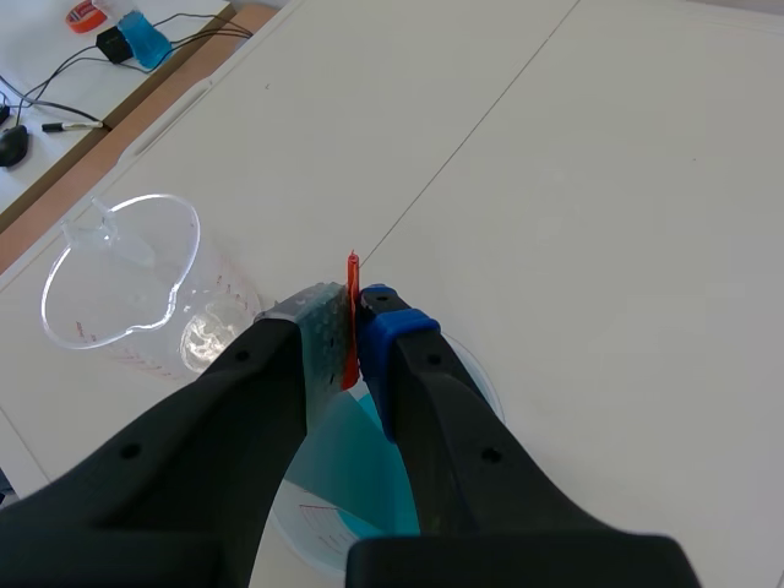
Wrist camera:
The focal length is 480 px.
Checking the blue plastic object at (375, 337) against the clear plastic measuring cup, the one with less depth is the blue plastic object.
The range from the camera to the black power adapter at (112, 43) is 89.6 cm.
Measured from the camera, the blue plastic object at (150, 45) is 87.5 cm away.
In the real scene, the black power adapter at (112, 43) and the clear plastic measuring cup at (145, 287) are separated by 85.3 cm, point to point.
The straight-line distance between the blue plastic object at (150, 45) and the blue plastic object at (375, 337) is 100.5 cm.
